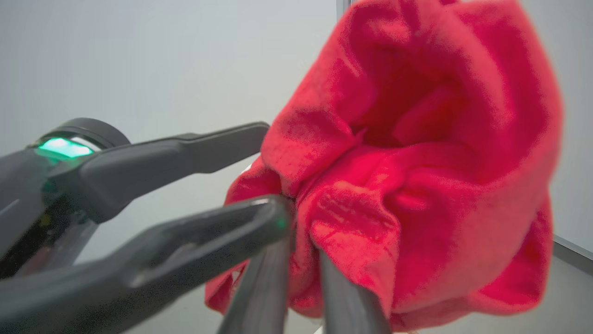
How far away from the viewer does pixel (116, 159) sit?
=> It's 3.7 inches away.
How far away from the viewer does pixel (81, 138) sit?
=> It's 4.9 inches away.
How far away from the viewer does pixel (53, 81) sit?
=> It's 18.6 inches away.
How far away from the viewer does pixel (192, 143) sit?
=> It's 4.1 inches away.
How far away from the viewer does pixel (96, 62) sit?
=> It's 19.0 inches away.
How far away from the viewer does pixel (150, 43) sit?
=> It's 19.7 inches away.
